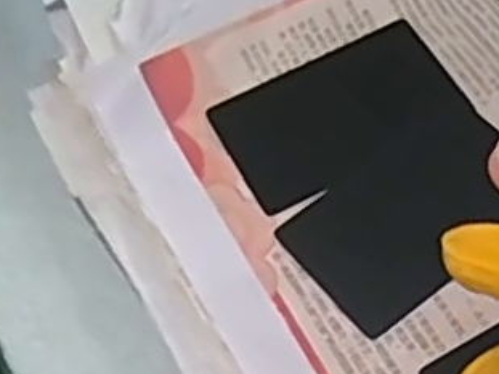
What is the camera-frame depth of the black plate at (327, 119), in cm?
34.7
